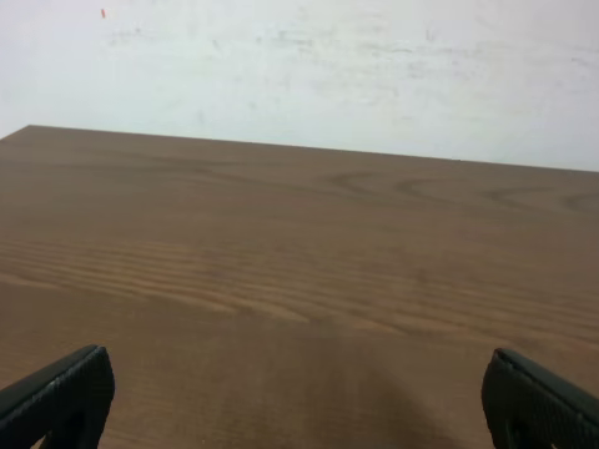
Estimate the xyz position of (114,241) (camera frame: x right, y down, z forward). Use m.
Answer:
(-0.190, 0.017, 0.412)

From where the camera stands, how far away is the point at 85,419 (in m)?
0.084

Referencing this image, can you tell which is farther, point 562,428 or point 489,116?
point 489,116

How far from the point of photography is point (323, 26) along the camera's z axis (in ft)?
1.859

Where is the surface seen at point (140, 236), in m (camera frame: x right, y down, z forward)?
(-0.166, 0.012, 0.419)

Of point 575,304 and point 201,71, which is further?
point 201,71

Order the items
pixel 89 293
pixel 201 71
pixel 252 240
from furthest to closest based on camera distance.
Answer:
pixel 201 71, pixel 252 240, pixel 89 293

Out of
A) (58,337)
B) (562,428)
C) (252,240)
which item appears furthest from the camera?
(252,240)

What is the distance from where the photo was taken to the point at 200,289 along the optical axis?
14.00 inches

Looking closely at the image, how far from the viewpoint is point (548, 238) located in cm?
43.9

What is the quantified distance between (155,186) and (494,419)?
1.595 feet

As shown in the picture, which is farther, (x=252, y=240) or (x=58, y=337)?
(x=252, y=240)

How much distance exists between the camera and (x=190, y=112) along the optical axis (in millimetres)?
649

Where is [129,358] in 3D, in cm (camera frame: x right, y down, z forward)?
(-12.4, 9.8, 29.3)

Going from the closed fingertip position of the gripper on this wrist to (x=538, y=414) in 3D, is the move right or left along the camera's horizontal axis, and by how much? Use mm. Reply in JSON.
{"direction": "right", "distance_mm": 47}

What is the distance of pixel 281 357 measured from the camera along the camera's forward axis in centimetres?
29.9

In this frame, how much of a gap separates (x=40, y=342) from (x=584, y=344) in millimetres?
420

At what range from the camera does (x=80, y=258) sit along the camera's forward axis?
38.5 cm

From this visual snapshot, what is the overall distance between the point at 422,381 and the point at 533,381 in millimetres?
228

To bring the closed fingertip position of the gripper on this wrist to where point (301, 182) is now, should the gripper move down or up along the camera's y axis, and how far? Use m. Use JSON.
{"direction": "up", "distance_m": 0.088}

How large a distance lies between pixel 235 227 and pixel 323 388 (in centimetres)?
21.2

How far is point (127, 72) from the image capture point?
2.071 ft

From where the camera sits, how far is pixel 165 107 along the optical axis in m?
0.651

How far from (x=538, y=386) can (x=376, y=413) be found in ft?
0.690

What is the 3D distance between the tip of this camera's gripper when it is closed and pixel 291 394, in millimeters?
196

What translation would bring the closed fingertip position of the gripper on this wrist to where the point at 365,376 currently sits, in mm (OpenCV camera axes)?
(48, 74, 192)

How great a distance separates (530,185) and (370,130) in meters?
0.236
